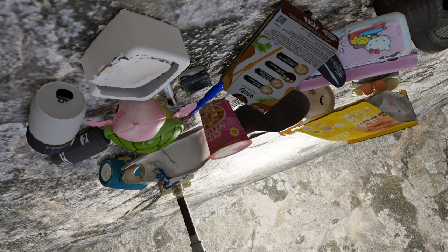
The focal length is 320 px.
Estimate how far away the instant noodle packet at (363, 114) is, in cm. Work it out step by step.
Edge pixels: (293, 129), (408, 97)
Real size ≈ 24.4 cm
Size in the image = √((408 - 293)² + (129 - 97)²) = 119 px
Distance from the camera = focal length · real size / size in the image = 320 · 24.4 / 119 = 65.6 cm
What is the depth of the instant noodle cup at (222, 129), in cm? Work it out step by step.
Edge pixels: (207, 103), (232, 154)
Real size ≈ 12.4 cm
Size in the image = √((232 - 207)² + (154 - 103)²) = 57 px
Distance from the camera = focal length · real size / size in the image = 320 · 12.4 / 57 = 69.6 cm
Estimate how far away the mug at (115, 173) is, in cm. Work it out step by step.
Edge pixels: (101, 183), (147, 183)
Real size ≈ 11.3 cm
Size in the image = 147 - 101 = 46 px
Distance from the camera = focal length · real size / size in the image = 320 · 11.3 / 46 = 78.6 cm
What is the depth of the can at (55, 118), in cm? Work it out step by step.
Edge pixels: (55, 81), (55, 154)
Real size ≈ 10.1 cm
Size in the image = 154 - 81 = 73 px
Distance from the camera = focal length · real size / size in the image = 320 · 10.1 / 73 = 44.3 cm
